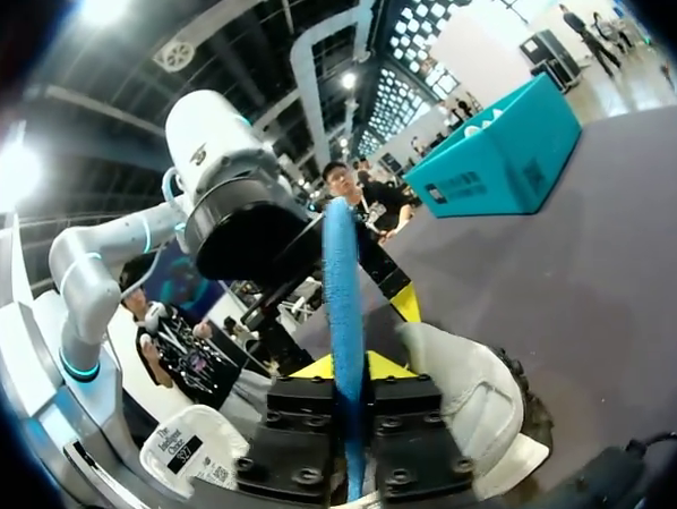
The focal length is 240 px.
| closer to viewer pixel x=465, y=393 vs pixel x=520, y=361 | pixel x=465, y=393 |
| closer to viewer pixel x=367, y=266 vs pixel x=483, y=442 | pixel x=483, y=442 |
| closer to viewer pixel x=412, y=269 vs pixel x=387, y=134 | pixel x=412, y=269 |
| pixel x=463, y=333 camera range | 22 centimeters |
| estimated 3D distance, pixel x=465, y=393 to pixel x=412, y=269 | 41 centimeters |
